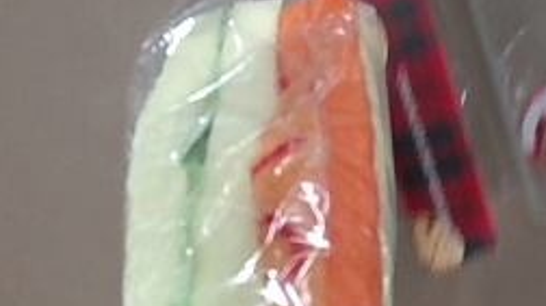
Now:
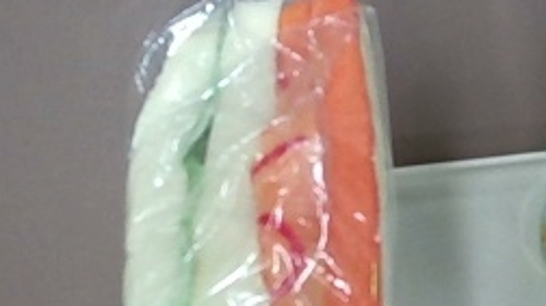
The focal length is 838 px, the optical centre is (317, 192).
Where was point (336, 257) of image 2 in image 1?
moved
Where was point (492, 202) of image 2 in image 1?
out of view
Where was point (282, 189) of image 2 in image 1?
moved
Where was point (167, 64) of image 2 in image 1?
moved
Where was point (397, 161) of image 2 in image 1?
out of view
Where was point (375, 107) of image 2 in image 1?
moved
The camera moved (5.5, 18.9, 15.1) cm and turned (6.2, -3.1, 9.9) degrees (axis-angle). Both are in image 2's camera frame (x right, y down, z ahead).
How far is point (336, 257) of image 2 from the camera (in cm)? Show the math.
Match in image 1: it moved, so can't triangulate
Depth: about 13.0 cm
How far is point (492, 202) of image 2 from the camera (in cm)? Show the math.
Match in image 1: out of view, so can't triangulate
Depth: about 38.4 cm
